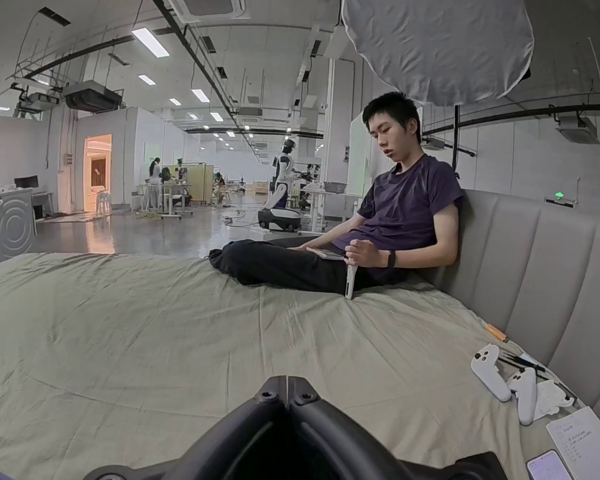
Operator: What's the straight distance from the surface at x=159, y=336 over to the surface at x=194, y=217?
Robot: 5.43 meters.
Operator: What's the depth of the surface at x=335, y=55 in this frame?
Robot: 4.21 meters.
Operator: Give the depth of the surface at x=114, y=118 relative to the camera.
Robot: 5.46 meters.
